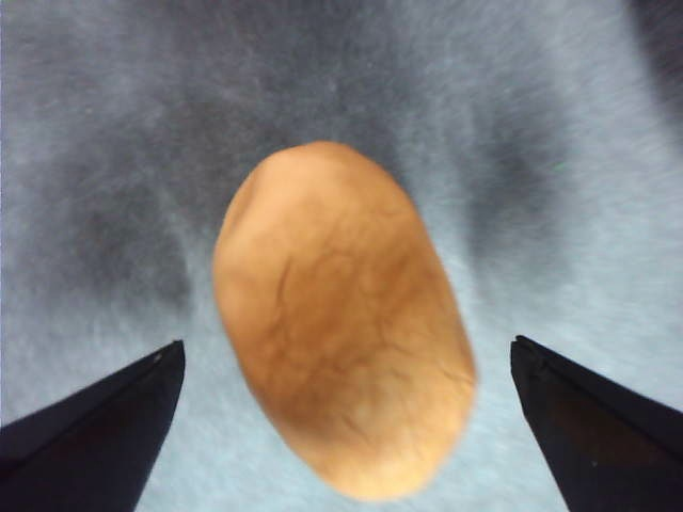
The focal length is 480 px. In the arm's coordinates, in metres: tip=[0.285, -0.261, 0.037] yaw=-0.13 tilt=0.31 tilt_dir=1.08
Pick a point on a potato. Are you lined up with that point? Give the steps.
Potato: at (344, 321)
Spot straight below the gripper: (349, 354)
Gap right in the image ≈ -0.003 m
Gap up in the image ≈ 0.014 m
Image right, in the arm's axes = (cos(yaw), sin(yaw)) = (cos(-0.13), sin(-0.13)) = (0.992, -0.130)
Image up, in the arm's axes = (-sin(yaw), cos(yaw)) = (0.130, 0.992)
Move = gap right * image right + gap up * image up = -0.003 * (0.992, -0.130) + 0.014 * (0.130, 0.992) = (-0.001, 0.014) m
New position = tip + move = (0.285, -0.261) + (-0.001, 0.014) = (0.284, -0.247) m
Distance to move = sqrt((-0.001)^2 + 0.014^2) = 0.014 m
Lined up (within 0.02 m)? 0.014 < 0.02, so yes
